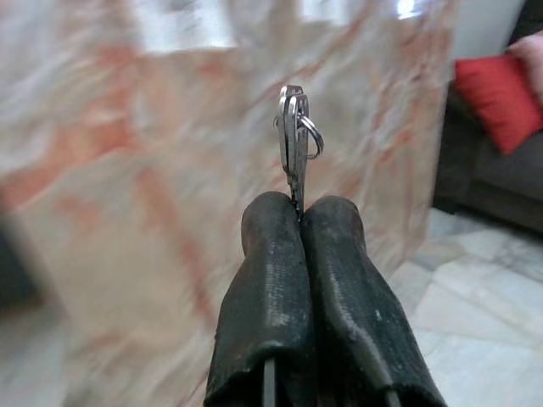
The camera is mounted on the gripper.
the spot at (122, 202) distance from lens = 0.355 m
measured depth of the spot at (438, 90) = 0.814 m
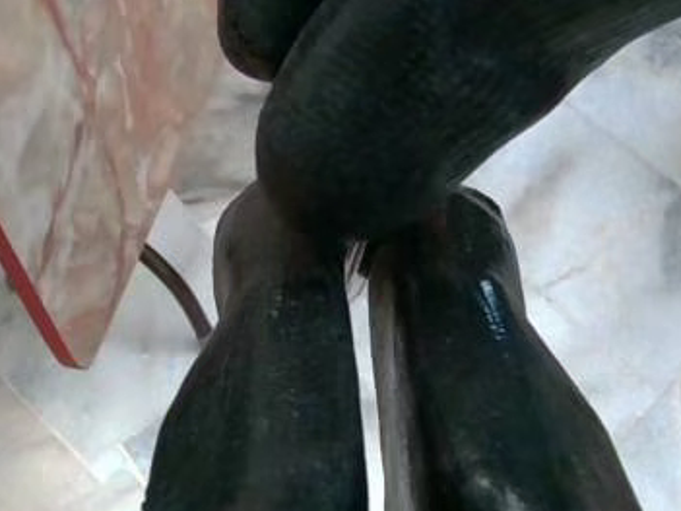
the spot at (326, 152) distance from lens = 0.066 m
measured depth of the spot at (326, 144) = 0.066 m
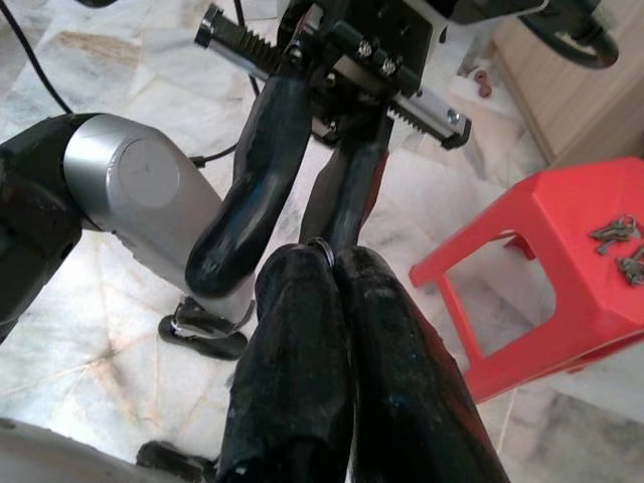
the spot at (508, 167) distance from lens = 1.201 m
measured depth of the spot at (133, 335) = 0.851 m
